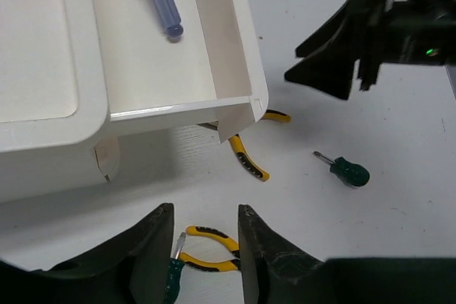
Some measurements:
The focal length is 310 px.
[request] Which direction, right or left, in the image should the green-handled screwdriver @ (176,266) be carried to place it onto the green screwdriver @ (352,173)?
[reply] right
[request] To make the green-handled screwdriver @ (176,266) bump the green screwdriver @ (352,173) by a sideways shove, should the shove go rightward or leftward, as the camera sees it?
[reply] rightward
